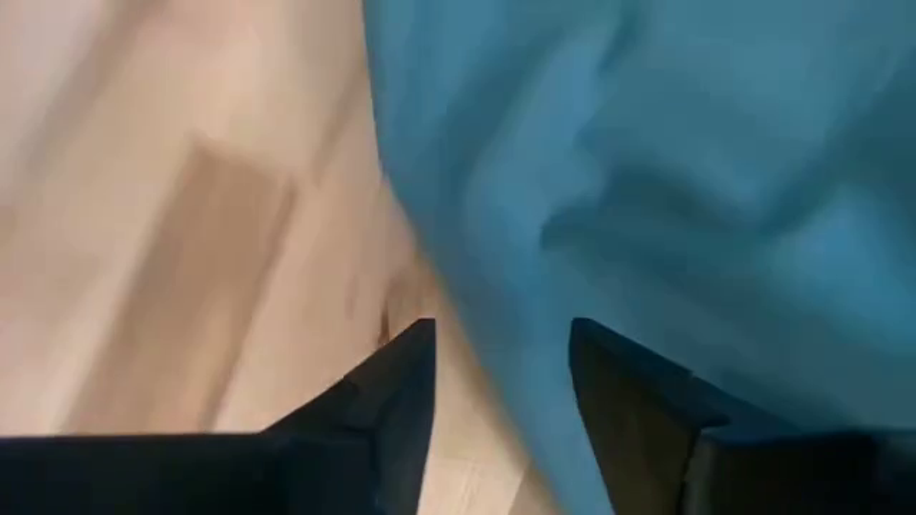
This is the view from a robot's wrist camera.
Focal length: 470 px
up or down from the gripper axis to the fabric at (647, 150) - up
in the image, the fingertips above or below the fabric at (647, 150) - below
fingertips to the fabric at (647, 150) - 8.4 centimeters
